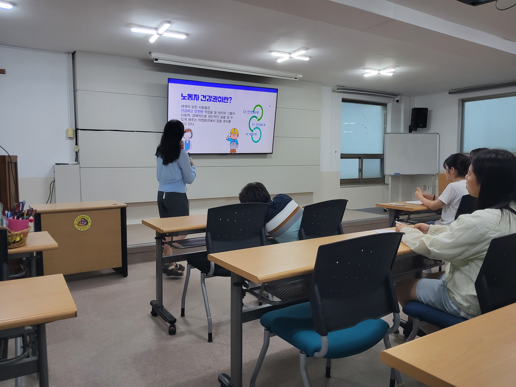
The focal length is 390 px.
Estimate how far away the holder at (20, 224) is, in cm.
219.6
